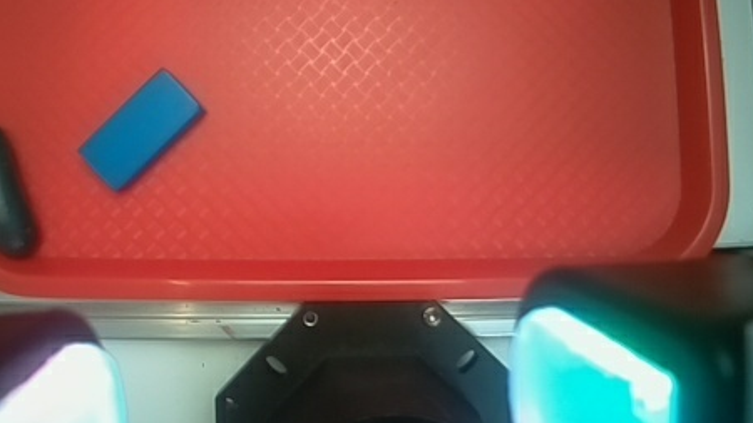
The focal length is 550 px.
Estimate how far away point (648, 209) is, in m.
0.311
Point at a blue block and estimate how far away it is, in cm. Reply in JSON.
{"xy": [143, 129], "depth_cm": 30.1}
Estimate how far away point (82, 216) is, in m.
0.306
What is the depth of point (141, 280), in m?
0.291
